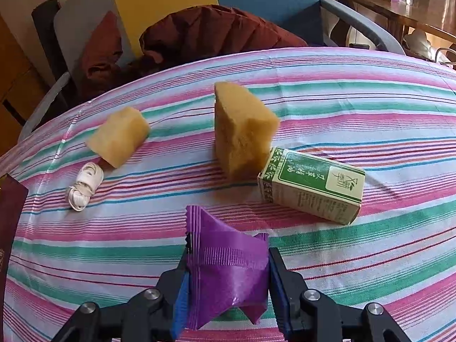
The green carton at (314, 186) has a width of 1.6 in.
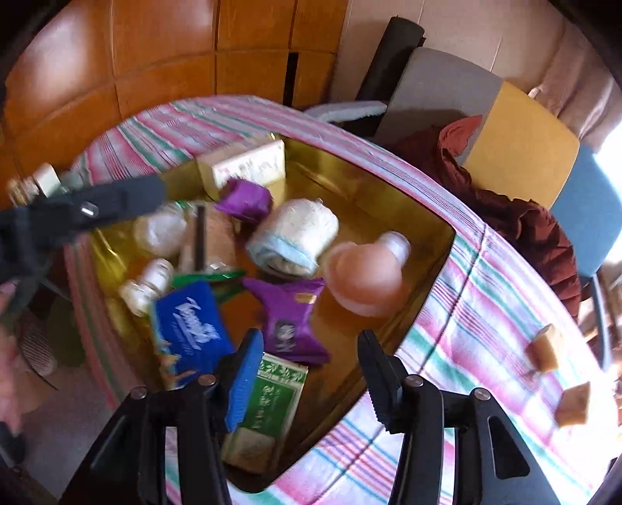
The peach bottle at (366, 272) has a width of 2.5 in.
